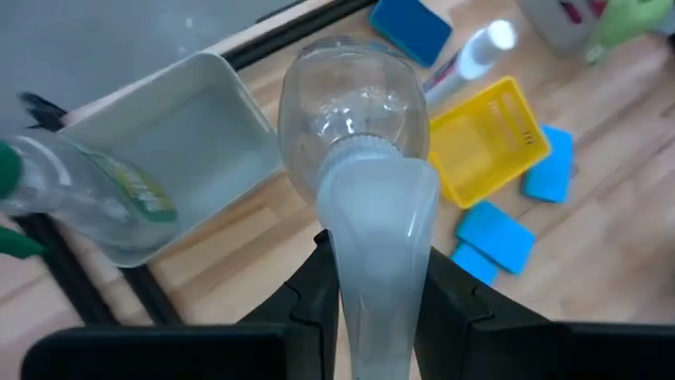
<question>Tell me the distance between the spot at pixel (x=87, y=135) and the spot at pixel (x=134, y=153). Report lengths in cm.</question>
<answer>6.3</answer>
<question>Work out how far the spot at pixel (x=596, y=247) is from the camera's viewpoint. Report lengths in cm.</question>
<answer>50.5</answer>
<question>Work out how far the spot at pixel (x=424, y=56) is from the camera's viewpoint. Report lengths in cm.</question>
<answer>45.0</answer>
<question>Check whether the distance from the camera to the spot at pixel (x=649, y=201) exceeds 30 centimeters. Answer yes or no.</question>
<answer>Yes</answer>
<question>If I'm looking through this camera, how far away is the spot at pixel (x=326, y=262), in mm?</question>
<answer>87</answer>
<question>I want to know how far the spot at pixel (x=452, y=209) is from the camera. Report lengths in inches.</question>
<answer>18.1</answer>
